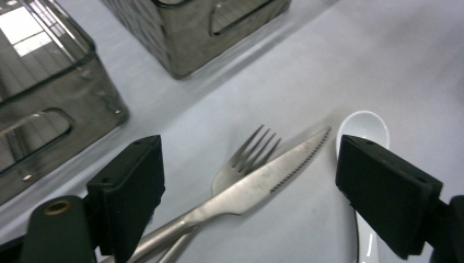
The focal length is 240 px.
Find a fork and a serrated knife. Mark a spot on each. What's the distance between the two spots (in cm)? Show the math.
Fork: pixel (245, 161), depth ≈ 18.4 cm
Serrated knife: pixel (250, 191), depth ≈ 16.2 cm
Difference in the image plane ≈ 1.8 cm
Depth difference = 18.4 − 16.2 = 2.2 cm
Total distance = √(difference in the image plane² + depth difference²) = √(1.8² + 2.2²) = 2.8 cm
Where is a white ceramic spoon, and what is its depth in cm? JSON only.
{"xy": [362, 124], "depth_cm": 18.5}
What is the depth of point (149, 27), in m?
0.169
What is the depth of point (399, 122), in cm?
21.2
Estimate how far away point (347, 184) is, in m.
0.090
